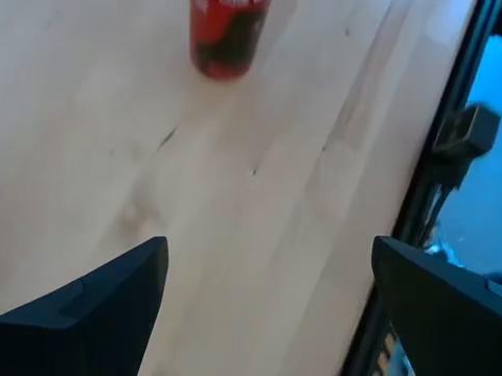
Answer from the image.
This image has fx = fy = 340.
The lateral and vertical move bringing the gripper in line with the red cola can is 18 millimetres left and 92 millimetres up.
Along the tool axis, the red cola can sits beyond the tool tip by 205 millimetres.
